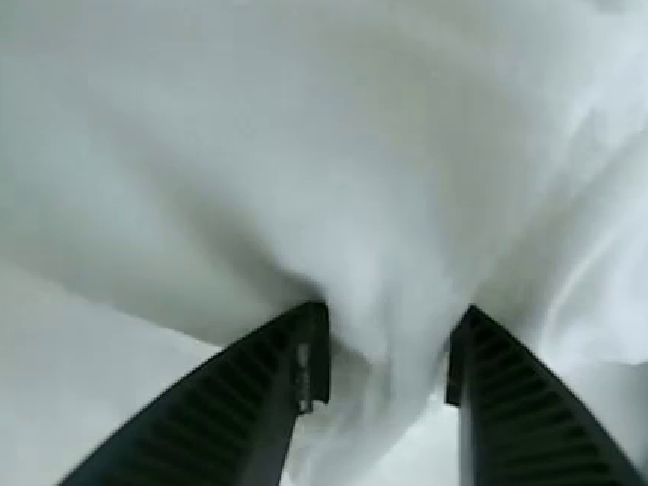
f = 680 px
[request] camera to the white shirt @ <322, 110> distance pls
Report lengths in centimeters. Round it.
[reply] 13
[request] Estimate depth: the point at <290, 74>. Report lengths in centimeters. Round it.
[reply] 13
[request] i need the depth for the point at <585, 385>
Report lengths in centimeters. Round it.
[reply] 13
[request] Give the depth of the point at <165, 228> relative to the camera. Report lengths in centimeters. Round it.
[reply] 14
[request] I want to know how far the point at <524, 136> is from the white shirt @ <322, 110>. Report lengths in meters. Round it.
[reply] 0.04
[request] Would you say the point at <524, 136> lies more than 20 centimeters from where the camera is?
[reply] no
